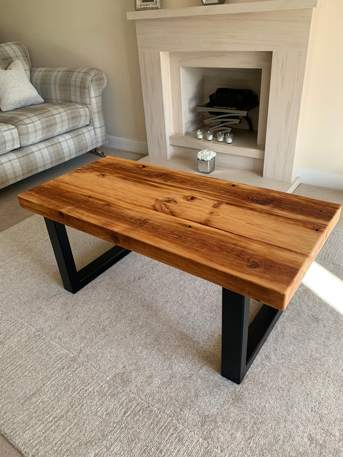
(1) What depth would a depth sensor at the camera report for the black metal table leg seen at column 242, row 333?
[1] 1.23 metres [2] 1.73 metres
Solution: [2] 1.73 metres
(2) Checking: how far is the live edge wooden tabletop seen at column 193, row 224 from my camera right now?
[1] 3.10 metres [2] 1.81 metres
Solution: [2] 1.81 metres
